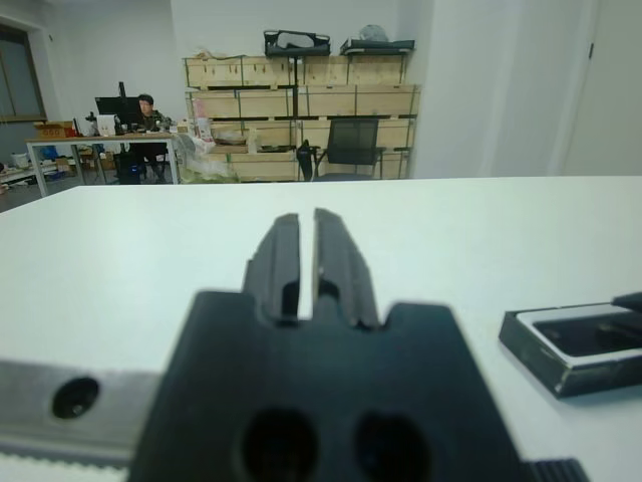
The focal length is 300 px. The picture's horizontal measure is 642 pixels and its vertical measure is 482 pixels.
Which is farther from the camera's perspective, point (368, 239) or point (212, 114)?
point (212, 114)

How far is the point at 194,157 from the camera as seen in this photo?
2267mm

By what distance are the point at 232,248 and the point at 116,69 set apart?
4292mm

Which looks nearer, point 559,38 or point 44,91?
point 559,38

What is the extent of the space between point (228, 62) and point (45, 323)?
2671 mm

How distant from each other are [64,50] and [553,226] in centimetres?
498.8

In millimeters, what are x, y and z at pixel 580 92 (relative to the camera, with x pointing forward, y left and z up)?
(1851, -1782, 964)

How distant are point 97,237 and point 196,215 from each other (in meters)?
0.136

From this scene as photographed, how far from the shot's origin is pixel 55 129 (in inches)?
99.93

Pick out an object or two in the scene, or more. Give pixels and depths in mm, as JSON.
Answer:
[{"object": "person", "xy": [146, 109], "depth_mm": 2821}]

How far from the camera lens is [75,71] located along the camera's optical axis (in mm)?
3525

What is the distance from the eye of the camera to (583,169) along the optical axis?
1.811 meters

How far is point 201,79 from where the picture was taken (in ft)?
7.992

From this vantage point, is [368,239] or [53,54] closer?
[368,239]

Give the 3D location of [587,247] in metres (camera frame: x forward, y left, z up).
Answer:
(0.313, -0.305, -0.005)

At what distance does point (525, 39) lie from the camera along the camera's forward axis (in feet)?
6.181

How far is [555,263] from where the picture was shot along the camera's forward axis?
11.20 inches

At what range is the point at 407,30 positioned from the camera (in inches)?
93.27
